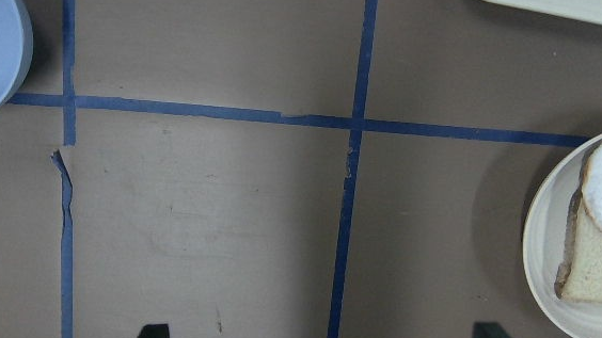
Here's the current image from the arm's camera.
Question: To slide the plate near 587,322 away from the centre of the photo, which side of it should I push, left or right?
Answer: left

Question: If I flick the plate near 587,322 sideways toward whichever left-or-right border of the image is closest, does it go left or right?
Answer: right

